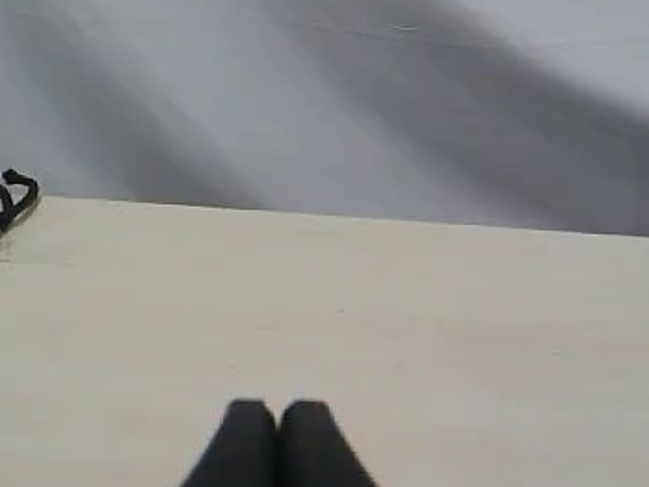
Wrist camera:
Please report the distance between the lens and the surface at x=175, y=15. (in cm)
approx. 95 centimetres
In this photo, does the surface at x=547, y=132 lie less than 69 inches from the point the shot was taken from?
yes
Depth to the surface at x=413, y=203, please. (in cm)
approx. 102 centimetres
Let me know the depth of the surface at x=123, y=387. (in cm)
approx. 50 centimetres
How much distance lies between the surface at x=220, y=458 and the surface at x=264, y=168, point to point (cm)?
approx. 93 centimetres
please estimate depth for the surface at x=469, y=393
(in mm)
approx. 508 millimetres
